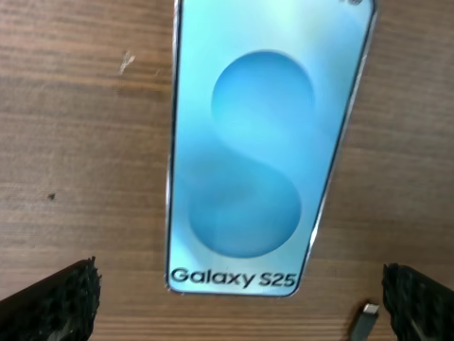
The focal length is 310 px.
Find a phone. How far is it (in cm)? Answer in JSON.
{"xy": [270, 53], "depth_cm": 11.3}
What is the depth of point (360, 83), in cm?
13.0
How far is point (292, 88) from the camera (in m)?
0.12
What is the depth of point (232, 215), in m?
0.14
